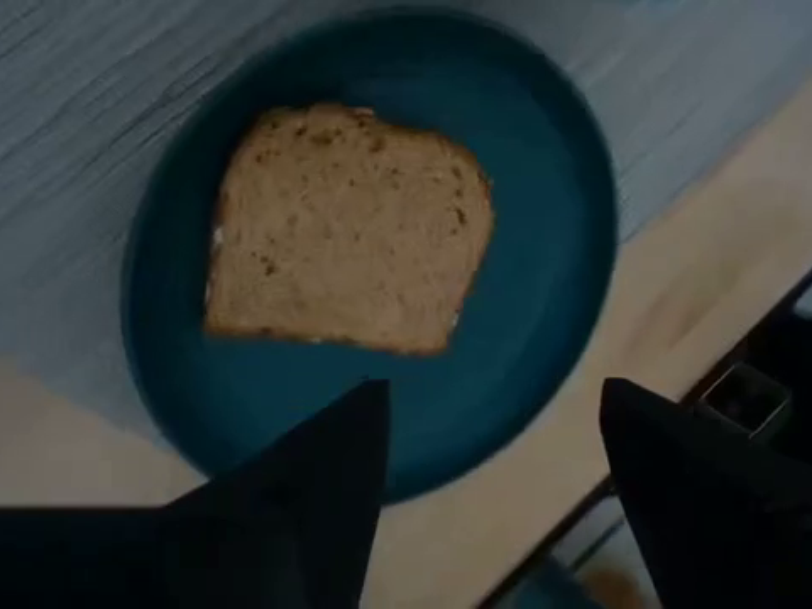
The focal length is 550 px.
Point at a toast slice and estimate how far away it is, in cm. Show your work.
Location: (354, 222)
Edges: (341, 341), (364, 111)
Size in the image = √((364 − 341)² + (341 − 111)²) = 231 px
True size ≈ 9.1 cm
Depth = focal length × true size ÷ size in the image = 550 × 9.1 ÷ 231 = 21.7 cm
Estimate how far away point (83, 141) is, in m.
0.170
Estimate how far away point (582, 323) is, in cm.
27.3
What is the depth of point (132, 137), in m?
0.176
